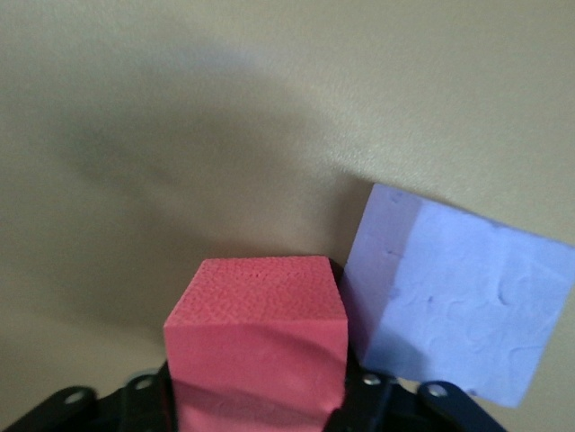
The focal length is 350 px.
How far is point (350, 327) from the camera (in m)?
0.140
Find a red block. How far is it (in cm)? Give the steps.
Location: (256, 328)
Edges: (166, 344), (347, 344)
Apparent span = 347 - 166 = 181 px
Real span: about 5.8 cm
Depth = focal length * real span / apparent span = 350 * 5.8 / 181 = 11.2 cm
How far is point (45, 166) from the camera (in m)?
0.155
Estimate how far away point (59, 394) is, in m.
0.102
